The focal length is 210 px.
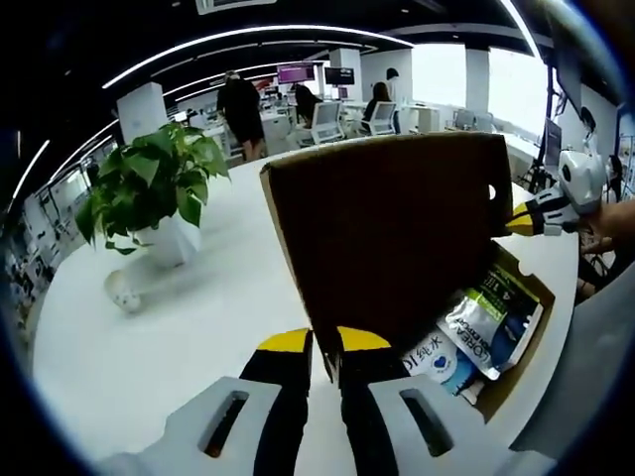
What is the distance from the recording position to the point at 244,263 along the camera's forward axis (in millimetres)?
392

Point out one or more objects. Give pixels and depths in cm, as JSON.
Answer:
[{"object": "white pouch", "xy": [434, 354], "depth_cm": 18.6}]

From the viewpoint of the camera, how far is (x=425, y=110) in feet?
12.493

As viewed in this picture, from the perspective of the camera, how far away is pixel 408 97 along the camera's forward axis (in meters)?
4.236

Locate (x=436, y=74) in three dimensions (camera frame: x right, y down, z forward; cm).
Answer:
(278.7, -404.8, 351.9)

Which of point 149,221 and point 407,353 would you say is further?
point 149,221

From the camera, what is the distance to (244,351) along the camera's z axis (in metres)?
0.251

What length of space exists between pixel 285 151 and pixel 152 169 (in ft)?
9.530

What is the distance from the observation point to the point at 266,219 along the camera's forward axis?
1.654ft

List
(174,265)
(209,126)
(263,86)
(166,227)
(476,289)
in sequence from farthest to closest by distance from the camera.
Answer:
(263,86), (209,126), (174,265), (166,227), (476,289)

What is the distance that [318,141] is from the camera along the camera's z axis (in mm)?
2487

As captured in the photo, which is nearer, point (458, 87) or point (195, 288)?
point (195, 288)

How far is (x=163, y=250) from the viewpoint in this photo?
35.6 cm

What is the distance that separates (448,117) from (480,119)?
110.9 cm

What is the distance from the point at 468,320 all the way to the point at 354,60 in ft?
23.160

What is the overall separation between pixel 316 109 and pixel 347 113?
71.45 inches

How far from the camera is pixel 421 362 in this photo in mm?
184

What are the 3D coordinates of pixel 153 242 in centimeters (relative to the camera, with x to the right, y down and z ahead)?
(-35.4, 1.2, 32.7)
